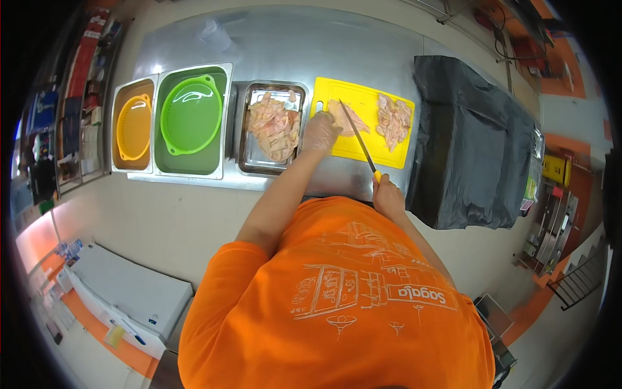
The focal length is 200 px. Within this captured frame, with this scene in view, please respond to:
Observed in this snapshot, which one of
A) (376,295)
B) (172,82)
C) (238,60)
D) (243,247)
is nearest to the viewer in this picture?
(376,295)

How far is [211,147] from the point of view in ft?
1.61

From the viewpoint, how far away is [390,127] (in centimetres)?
57.7

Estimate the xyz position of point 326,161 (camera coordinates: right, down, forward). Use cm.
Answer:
(4.0, -11.8, 64.6)

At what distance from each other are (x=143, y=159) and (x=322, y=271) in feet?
2.07

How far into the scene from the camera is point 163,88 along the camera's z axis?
39.1 cm

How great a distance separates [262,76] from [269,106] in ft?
0.38

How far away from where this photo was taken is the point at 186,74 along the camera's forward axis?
395 mm

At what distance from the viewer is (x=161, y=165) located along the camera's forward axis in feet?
1.65

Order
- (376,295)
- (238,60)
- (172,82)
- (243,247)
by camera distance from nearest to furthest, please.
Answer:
(376,295), (243,247), (172,82), (238,60)

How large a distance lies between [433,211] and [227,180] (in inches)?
27.32

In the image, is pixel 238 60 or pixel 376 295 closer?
pixel 376 295

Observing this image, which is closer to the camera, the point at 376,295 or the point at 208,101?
the point at 376,295

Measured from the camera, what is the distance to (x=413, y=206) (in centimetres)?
68.4

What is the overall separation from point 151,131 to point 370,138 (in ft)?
2.27

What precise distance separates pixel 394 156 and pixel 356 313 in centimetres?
56.2

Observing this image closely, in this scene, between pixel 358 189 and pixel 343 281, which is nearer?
pixel 343 281

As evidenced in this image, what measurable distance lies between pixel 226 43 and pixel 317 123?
0.43 m

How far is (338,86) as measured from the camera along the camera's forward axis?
0.55m

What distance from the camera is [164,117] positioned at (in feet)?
1.45

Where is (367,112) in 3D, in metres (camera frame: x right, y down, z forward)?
(0.168, -0.270, 0.573)

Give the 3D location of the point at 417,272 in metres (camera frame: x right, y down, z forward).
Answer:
(0.150, 0.109, 0.248)

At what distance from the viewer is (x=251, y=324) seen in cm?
17.3
